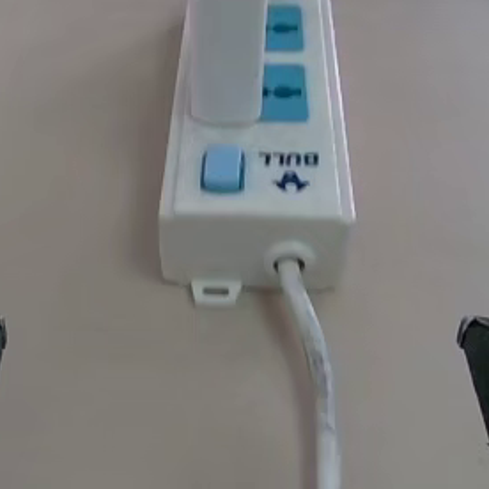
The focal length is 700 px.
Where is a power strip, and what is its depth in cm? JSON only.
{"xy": [257, 192], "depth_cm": 19.7}
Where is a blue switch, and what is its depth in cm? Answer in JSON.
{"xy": [222, 170], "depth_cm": 19.9}
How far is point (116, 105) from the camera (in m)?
0.284
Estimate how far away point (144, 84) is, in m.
0.292
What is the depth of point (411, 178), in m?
0.253
